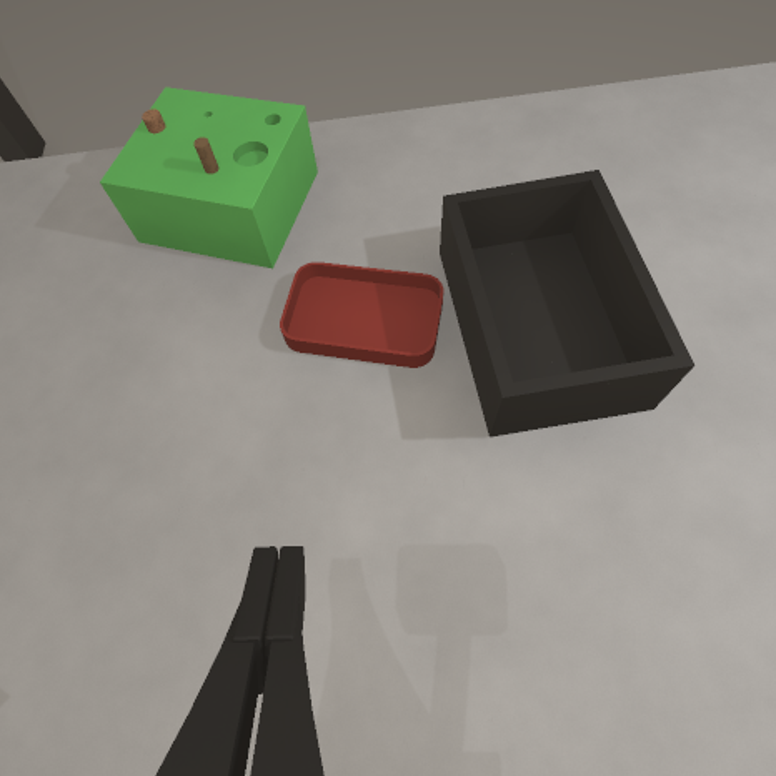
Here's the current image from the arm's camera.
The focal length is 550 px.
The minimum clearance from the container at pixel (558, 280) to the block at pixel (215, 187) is 11 cm.
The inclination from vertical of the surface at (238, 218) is 0°.
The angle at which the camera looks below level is 63°.
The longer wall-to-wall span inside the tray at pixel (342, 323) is 9 cm.
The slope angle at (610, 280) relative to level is 90°.
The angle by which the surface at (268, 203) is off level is 90°.
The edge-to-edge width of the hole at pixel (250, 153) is 2 cm.
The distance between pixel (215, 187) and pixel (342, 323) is 11 cm.
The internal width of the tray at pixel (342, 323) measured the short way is 6 cm.
